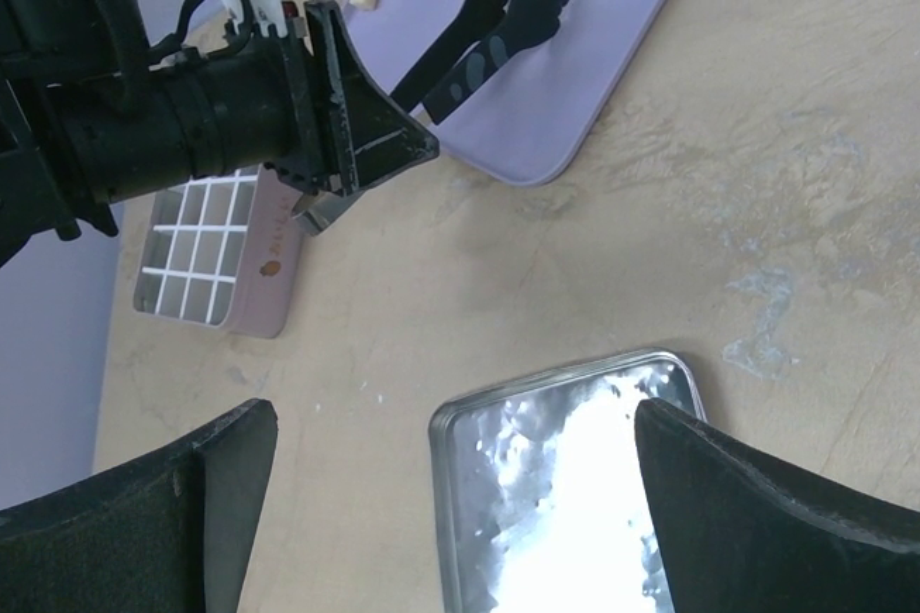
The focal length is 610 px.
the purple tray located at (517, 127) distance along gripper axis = 31.1 centimeters
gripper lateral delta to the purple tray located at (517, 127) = 4.2 centimeters to the right
